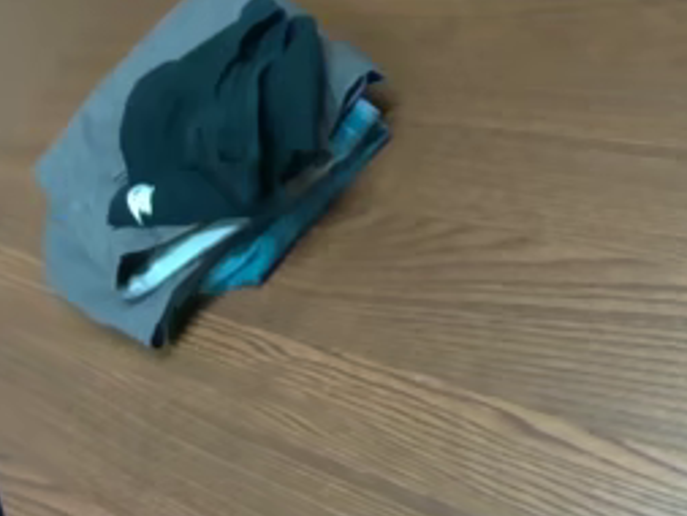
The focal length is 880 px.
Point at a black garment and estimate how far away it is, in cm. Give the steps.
Location: (226, 109)
Opposite edges: (110, 208), (323, 57)
Span in pixels = √((323 - 110)² + (208 - 57)²) = 261 px
Physical span ≈ 20.2 cm
Distance = focal length × physical span / span in pixels = 880 × 20.2 / 261 = 68.1 cm
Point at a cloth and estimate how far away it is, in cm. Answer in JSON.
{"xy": [93, 251], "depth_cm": 69.0}
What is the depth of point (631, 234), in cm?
60.0
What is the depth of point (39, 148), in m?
0.950
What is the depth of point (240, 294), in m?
0.709
